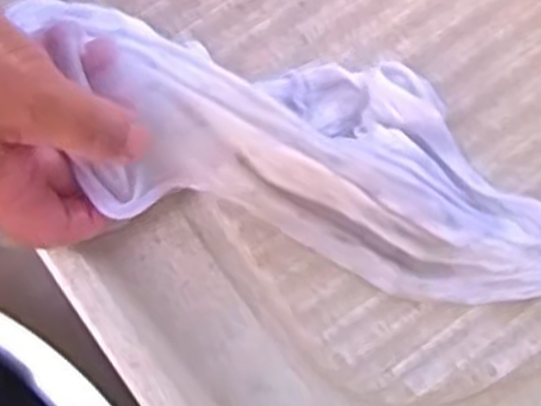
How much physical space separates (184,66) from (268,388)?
0.494 ft

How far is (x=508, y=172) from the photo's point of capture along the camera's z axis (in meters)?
0.434

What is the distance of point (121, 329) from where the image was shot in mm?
388

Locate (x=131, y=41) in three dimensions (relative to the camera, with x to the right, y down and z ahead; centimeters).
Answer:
(-5.7, -6.7, 38.3)

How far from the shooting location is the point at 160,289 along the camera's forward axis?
1.382 feet

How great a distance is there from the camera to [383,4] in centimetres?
42.3

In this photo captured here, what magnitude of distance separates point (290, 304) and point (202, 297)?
0.040 meters

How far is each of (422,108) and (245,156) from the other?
8.2 cm

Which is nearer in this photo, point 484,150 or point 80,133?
point 80,133

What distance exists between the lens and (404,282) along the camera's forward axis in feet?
1.392

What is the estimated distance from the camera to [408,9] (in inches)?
16.72

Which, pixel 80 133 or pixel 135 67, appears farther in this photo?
pixel 135 67

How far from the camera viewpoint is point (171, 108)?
38.1 centimetres

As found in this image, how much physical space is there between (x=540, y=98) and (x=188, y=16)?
169mm

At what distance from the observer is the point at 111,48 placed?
0.376m

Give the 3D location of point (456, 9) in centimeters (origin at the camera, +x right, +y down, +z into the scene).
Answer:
(8.6, -9.0, 42.7)

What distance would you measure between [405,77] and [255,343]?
138 mm

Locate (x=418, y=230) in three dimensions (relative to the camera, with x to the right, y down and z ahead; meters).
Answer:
(0.065, 0.012, 0.407)

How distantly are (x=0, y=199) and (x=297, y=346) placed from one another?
158mm

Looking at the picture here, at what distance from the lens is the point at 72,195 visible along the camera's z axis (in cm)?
37.4

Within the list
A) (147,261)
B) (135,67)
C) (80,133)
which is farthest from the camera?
(147,261)

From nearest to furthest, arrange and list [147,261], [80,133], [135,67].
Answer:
[80,133]
[135,67]
[147,261]
